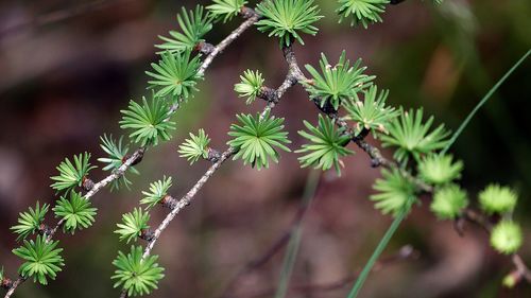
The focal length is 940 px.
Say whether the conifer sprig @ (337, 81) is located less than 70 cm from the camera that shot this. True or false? True
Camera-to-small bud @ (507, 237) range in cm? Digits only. 36.3
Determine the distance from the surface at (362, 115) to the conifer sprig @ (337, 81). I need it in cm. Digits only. 1.6
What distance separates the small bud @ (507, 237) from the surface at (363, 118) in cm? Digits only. 7.2
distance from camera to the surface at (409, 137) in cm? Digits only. 36.2
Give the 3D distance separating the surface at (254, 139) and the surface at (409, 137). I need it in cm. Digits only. 6.0
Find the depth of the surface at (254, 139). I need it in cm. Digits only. 36.7
